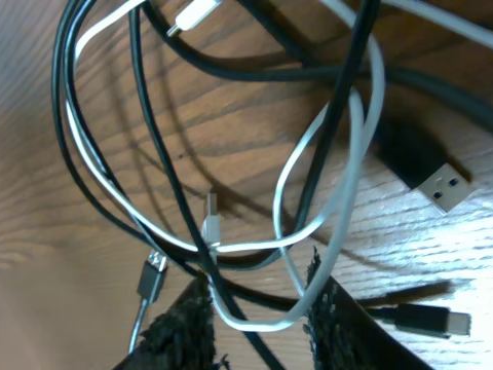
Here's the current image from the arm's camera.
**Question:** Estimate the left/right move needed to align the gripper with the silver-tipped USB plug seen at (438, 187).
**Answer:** 6.2cm right

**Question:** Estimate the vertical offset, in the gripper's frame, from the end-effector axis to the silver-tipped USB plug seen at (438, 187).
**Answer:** 2.4cm up

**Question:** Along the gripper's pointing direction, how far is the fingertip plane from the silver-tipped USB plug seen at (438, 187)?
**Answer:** approx. 2.7cm

